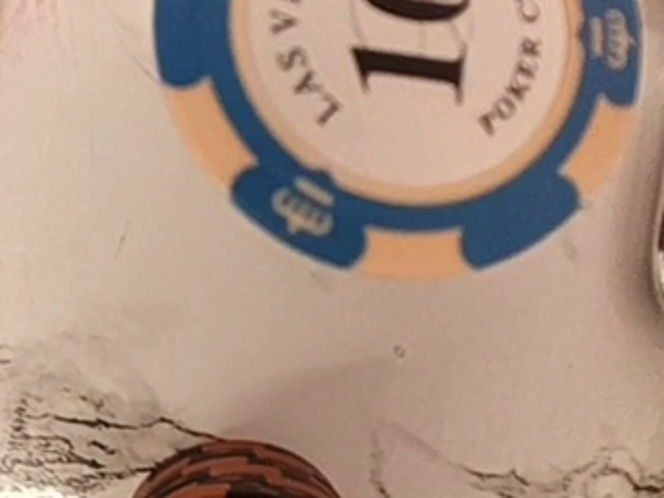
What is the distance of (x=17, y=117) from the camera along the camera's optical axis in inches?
4.04

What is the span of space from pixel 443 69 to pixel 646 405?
0.255 ft

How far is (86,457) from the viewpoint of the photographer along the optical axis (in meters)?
0.11

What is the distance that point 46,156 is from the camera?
0.341ft

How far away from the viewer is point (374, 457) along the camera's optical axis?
0.384ft

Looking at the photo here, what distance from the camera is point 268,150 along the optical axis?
8.7cm

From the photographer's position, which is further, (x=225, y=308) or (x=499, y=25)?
(x=225, y=308)

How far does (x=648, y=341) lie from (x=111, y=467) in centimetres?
9.7

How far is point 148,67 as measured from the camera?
4.13 inches

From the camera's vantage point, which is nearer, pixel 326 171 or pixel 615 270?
pixel 326 171

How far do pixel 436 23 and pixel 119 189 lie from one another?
5.4 cm

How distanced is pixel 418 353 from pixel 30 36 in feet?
0.26

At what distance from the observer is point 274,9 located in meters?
0.08

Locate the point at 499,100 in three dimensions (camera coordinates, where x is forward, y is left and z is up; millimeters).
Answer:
(87, -21, 19)

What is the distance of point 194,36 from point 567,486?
100mm

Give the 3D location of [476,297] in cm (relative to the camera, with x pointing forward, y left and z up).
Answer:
(11.6, -2.4, -0.8)

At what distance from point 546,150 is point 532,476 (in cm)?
6.3

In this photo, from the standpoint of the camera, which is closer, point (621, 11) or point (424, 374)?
point (621, 11)

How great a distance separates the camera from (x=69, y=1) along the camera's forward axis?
10.2 cm

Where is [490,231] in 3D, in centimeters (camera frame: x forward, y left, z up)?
(9.2, -2.1, 0.2)

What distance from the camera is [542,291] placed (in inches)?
4.64
